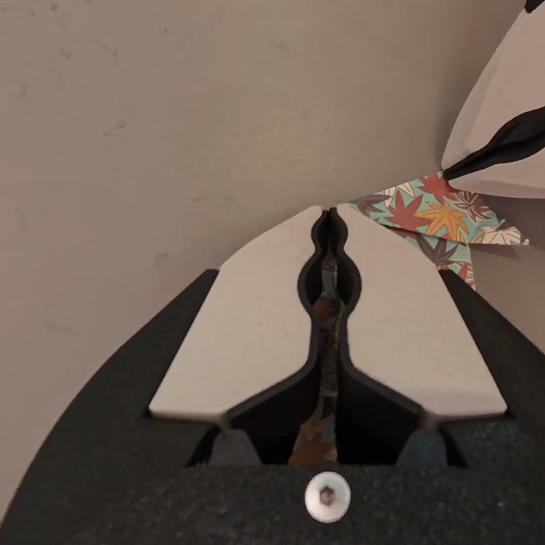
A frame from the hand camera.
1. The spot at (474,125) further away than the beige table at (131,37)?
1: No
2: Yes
1
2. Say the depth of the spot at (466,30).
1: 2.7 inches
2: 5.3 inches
2
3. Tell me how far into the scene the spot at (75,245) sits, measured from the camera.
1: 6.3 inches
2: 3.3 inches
1
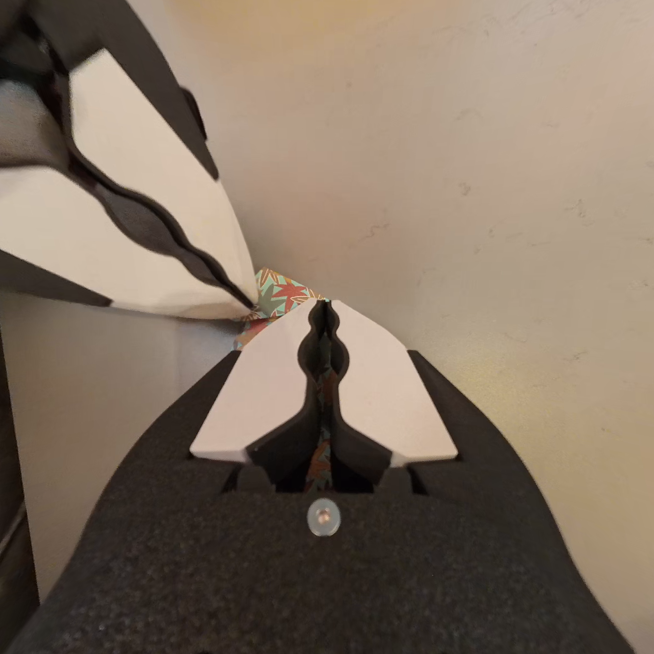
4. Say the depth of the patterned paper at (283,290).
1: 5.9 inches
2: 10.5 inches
1
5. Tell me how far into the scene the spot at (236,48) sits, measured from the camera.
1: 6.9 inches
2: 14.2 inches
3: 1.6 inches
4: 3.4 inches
1
